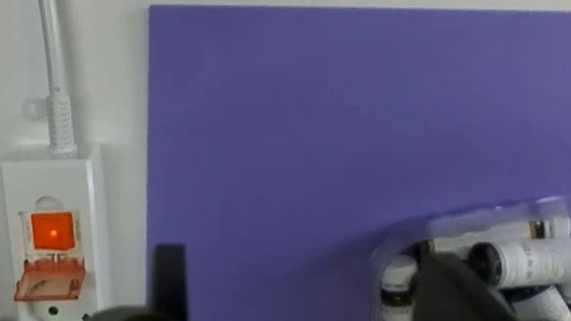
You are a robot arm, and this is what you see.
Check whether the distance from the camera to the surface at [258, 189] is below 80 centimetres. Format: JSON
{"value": true}
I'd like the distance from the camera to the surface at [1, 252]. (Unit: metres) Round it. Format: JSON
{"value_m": 0.40}
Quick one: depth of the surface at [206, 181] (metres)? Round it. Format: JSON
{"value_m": 0.41}
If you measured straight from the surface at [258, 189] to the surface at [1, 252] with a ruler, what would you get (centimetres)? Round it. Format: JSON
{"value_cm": 15}
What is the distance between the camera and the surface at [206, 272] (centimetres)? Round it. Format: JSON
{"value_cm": 42}
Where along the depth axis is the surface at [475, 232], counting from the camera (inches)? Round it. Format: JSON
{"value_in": 16}
